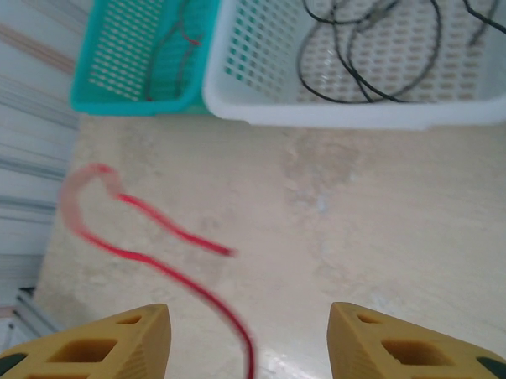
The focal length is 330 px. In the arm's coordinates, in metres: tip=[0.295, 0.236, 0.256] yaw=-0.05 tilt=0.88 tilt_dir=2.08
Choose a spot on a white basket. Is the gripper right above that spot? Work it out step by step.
White basket: at (253, 87)
Going straight down, the gripper lands at: (400, 292)
Error right in the image ≈ -0.113 m
Error up in the image ≈ 0.208 m
Image right, in the arm's axes = (cos(yaw), sin(yaw)) = (cos(-0.05), sin(-0.05)) = (0.999, -0.050)
Image up, in the arm's axes = (-sin(yaw), cos(yaw)) = (0.050, 0.999)
Move = error right × image right + error up × image up = -0.113 × (0.999, -0.050) + 0.208 × (0.050, 0.999) = (-0.102, 0.213) m
Target = tip + move = (0.295, 0.236) + (-0.102, 0.213) = (0.193, 0.449) m
Length of the move = √((-0.102)² + 0.213²) = 0.236 m
Lined up (within 0.02 m)? 0.236 ≥ 0.02, so no
